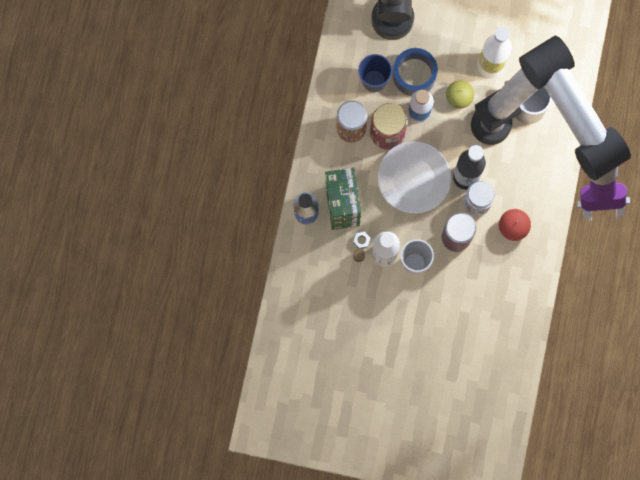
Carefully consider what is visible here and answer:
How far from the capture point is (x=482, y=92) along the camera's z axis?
10.740ft

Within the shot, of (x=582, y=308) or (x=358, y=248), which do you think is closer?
(x=358, y=248)

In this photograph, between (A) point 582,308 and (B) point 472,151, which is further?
(A) point 582,308

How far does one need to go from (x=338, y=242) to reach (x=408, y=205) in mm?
175

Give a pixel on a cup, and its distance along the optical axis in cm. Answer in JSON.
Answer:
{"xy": [375, 72], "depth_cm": 328.0}

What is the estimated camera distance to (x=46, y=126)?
4134 mm

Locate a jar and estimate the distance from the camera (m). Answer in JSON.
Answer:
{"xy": [479, 198], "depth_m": 3.131}

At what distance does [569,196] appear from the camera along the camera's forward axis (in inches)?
127.17

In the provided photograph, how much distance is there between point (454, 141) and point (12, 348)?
4.850ft

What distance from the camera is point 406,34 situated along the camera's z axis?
328.8cm

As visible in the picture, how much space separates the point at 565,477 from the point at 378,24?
1421mm

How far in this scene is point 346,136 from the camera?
10.511ft

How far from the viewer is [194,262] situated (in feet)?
13.326

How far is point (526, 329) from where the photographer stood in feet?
10.432

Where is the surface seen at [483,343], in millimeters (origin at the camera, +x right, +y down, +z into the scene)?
(356, 226, 3175)

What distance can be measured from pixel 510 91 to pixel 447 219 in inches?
18.22

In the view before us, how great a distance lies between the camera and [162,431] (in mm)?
3981

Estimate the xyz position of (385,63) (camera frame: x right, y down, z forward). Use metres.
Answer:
(0.145, -0.390, 3.220)
